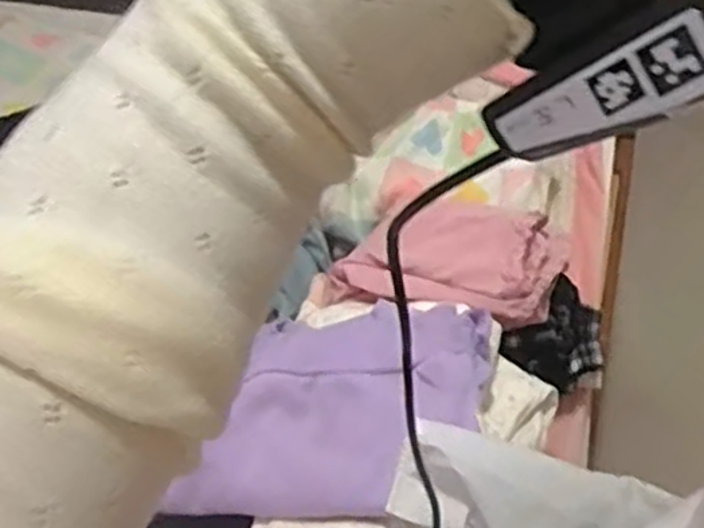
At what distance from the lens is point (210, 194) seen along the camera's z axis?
0.767ft

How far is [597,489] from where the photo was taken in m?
0.63

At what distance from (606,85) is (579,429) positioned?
690 millimetres

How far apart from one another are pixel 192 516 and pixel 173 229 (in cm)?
56.3

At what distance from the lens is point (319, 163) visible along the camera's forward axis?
260 mm

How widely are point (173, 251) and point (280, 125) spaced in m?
0.05

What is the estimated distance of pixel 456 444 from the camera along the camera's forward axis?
629 millimetres

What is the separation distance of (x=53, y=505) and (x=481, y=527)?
47.6 centimetres

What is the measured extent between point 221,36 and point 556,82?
92 millimetres

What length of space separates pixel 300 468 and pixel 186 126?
0.53 metres

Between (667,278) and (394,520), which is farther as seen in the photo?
(667,278)

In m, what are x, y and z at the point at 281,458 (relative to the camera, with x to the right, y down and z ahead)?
(-0.057, 0.161, 0.730)

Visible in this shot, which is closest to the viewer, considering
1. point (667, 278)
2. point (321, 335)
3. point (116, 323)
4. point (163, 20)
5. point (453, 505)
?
point (116, 323)

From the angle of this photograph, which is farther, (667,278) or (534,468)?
(667,278)

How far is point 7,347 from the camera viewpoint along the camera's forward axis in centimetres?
20.9

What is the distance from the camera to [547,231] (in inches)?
32.87

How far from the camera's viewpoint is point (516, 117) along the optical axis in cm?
24.5

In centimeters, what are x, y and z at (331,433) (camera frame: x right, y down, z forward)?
(-1.6, 13.6, 70.5)

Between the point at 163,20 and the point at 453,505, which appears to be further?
the point at 453,505

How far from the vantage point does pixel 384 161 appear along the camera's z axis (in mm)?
1004

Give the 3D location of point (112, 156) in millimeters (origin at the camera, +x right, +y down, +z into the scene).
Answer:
(-60, -27, 228)

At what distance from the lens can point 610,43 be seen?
230 mm

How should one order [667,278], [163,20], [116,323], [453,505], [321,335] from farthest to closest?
[667,278] → [321,335] → [453,505] → [163,20] → [116,323]
